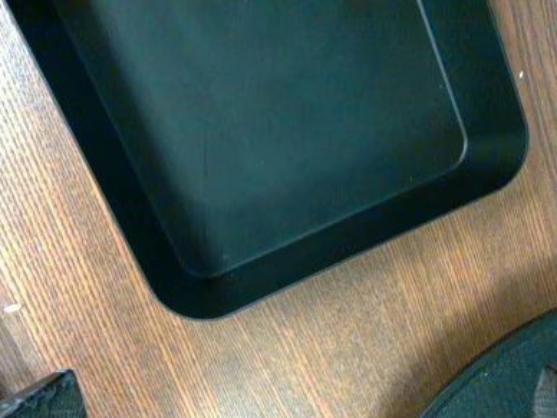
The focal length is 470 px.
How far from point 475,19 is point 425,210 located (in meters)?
0.094

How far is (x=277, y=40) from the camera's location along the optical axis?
23.7 centimetres

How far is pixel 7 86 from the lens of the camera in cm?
22.9

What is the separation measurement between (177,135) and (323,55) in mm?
84

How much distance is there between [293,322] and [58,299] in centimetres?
12.0

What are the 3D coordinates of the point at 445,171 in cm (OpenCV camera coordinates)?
(9.3, -2.1, 25.2)

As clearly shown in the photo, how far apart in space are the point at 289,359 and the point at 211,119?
13.5 cm

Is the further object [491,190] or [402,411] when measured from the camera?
[402,411]

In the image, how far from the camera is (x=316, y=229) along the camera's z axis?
0.248 metres

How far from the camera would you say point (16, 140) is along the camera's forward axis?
0.231 meters

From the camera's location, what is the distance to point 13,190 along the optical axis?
0.764 ft

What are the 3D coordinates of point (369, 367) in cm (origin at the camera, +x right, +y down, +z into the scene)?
(5.3, 9.1, 26.1)

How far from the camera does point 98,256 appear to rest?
240 mm

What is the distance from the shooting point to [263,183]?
243 mm

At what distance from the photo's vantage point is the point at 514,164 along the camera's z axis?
22.1 cm

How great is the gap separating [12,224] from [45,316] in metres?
0.048

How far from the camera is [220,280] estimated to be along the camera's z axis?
0.240 meters

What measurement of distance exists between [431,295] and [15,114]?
0.766ft

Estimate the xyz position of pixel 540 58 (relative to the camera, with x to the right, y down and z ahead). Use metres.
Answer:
(0.148, -0.085, 0.254)

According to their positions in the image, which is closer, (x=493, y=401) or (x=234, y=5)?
(x=234, y=5)

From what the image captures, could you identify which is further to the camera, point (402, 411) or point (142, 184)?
point (402, 411)
